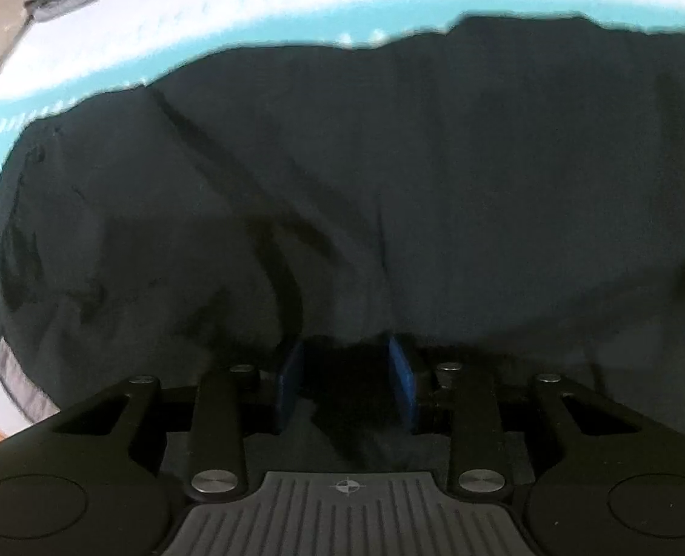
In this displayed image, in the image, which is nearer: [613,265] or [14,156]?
[613,265]

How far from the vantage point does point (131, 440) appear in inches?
2.76

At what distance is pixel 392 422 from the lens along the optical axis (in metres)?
0.135

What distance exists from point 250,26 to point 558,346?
0.236m

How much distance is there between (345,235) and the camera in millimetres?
147

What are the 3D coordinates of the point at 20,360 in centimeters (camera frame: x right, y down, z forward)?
(-14.2, 3.9, 16.2)

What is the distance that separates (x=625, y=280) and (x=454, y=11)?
0.535 feet

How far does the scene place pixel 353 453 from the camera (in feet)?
0.449

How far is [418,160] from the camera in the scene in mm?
146

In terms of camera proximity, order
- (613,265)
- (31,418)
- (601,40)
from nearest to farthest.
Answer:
1. (613,265)
2. (601,40)
3. (31,418)

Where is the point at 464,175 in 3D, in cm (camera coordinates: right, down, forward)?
(4.0, -3.3, 14.1)

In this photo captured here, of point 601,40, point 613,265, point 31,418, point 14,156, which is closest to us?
point 613,265

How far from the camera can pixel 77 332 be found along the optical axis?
15.3 cm

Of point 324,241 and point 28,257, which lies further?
point 28,257

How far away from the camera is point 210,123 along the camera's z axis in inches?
6.79

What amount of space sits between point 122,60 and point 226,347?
0.237 meters

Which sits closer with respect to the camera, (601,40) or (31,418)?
(601,40)

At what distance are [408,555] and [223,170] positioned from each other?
0.144 meters

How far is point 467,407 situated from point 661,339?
0.285 feet

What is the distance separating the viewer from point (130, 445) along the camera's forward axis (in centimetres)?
6.9

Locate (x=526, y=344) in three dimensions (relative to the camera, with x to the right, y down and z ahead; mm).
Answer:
(56, 21, 131)

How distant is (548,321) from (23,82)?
435 millimetres

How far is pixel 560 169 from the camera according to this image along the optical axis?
137mm
